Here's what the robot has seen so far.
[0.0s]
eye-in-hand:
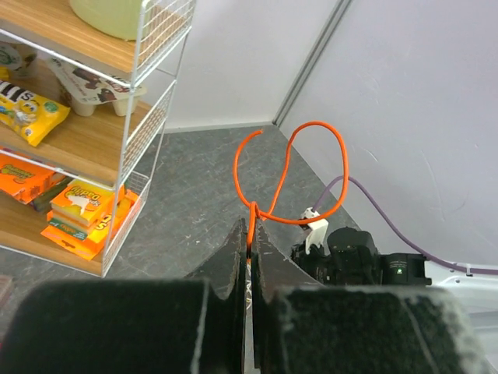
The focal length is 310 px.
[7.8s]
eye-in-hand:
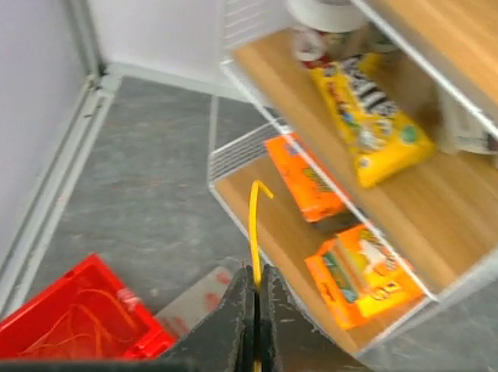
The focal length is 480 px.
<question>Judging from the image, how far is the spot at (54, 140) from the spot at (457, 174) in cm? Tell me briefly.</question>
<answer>Just about 57.0 centimeters.</answer>
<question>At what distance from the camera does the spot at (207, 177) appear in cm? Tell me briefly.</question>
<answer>Looks like 68.0 centimeters.</answer>
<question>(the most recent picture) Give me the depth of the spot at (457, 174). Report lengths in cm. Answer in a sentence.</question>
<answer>I'd say 41.1 centimeters.</answer>
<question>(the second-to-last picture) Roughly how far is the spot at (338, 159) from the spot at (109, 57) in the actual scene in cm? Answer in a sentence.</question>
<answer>I get 82.1 centimeters.</answer>
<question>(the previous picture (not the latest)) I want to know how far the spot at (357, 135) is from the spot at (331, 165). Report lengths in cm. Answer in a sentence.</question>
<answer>It's about 13.5 centimeters.</answer>
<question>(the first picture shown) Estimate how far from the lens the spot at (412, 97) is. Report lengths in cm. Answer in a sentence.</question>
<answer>Its depth is about 78.7 centimeters.</answer>
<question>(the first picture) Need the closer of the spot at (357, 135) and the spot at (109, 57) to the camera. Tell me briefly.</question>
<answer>The spot at (109, 57).</answer>
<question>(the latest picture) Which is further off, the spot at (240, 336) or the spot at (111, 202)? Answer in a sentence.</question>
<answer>The spot at (111, 202) is deeper.</answer>
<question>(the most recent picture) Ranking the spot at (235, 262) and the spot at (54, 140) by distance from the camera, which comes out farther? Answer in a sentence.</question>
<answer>The spot at (54, 140) is more distant.</answer>
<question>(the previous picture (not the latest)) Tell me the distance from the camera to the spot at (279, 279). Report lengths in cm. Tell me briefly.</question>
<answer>Around 7.8 centimeters.</answer>
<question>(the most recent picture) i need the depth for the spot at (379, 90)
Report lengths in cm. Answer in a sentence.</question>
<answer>The camera is 40.0 centimeters from the spot at (379, 90).</answer>
